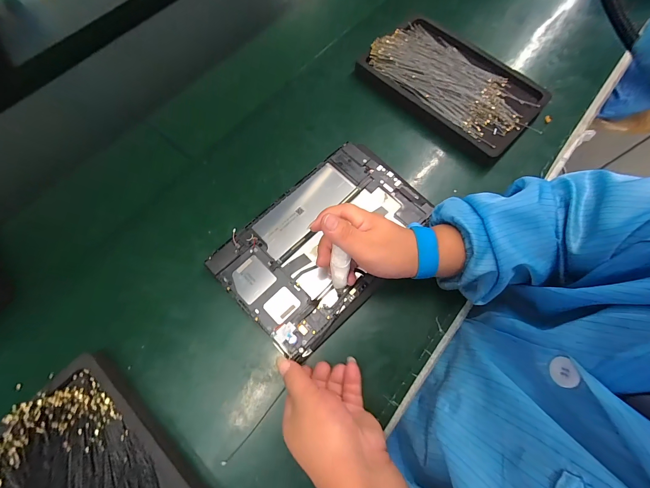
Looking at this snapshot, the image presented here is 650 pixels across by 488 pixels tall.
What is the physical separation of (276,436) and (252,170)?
0.309m

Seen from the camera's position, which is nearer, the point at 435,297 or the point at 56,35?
the point at 435,297

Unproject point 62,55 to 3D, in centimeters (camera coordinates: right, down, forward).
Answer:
(-42.6, -30.6, 47.3)

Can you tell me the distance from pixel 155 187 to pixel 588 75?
0.642 meters

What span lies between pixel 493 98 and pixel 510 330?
1.051 feet

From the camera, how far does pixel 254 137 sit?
408 mm

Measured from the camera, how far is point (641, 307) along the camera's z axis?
0.183m

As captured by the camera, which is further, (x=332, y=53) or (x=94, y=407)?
(x=332, y=53)

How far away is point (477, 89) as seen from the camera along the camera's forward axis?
403 mm

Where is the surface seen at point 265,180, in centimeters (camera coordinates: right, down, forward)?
(-7.9, -8.4, 38.5)

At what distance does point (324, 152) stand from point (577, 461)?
36.7 centimetres

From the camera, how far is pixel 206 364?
30.4 cm

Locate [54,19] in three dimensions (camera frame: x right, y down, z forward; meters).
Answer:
(-0.801, -0.664, 0.864)

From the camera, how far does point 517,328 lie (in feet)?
0.833

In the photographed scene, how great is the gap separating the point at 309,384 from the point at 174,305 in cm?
18.0

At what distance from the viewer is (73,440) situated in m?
0.264

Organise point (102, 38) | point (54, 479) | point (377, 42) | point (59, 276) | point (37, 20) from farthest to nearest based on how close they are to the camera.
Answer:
point (37, 20) > point (102, 38) > point (377, 42) > point (59, 276) > point (54, 479)

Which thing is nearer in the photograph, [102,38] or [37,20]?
[102,38]

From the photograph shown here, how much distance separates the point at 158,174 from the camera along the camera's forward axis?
0.381 m

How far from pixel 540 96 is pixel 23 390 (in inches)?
27.21

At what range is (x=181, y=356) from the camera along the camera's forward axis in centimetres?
30.6

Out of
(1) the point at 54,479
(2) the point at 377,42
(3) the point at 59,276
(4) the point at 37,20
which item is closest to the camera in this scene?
(1) the point at 54,479

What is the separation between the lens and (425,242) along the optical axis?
28.5cm
